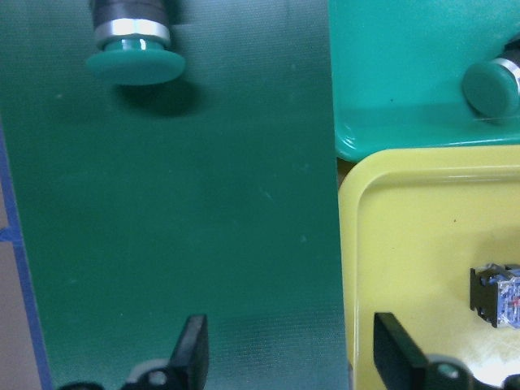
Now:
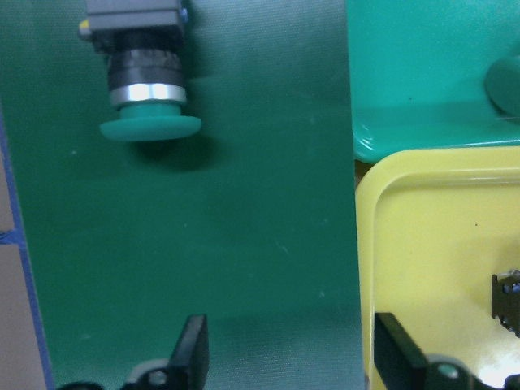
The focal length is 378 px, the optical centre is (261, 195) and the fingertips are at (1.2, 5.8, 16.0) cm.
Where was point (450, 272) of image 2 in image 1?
[431, 266]
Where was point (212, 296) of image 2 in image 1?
[206, 290]
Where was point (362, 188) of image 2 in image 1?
[345, 187]
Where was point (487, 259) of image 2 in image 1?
[466, 254]
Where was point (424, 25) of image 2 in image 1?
[405, 29]
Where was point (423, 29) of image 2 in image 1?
[404, 33]
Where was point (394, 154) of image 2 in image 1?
[376, 153]
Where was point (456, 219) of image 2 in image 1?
[436, 216]
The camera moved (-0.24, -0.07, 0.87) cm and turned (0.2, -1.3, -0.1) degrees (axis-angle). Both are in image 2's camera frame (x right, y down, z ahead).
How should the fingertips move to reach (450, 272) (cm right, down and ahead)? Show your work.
Same point in image 1: (431, 266)
Lens distortion: small
Corrected for the turn = (431, 266) rotated by (-0.2, 1.3, 0.1) degrees = (441, 268)
Shift in x = 441 - 450 = -9 px, too small to triangulate
Estimated depth ≈ 25.7 cm
Right of the camera = (x - centre x) * depth / focal length = (450 - 261) * 25.7 / 378 = 12.8 cm
Down from the camera = (y - centre y) * depth / focal length = (272 - 195) * 25.7 / 378 = 5.2 cm
From the fingertips = (right, down, depth) - fingertips = (12.8, 5.2, 25.7) - (1.2, 5.8, 16.0) = (11.6, -0.6, 9.7) cm
Between the fingers? no
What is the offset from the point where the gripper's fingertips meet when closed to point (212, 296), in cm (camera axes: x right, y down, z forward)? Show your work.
Same point in image 1: (206, 290)
Lens distortion: small
Corrected for the turn = (206, 290) rotated by (-0.2, 1.3, 0.1) degrees = (215, 291)
Shift in y = 291 - 296 = -5 px, too small to triangulate
Estimated depth ≈ 17.8 cm
Right of the camera = (x - centre x) * depth / focal length = (212 - 261) * 17.8 / 378 = -2.3 cm
Down from the camera = (y - centre y) * depth / focal length = (296 - 195) * 17.8 / 378 = 4.8 cm
From the fingertips = (right, down, depth) - fingertips = (-2.3, 4.8, 17.8) - (1.2, 5.8, 16.0) = (-3.5, -1.0, 1.8) cm
Between the fingers? no
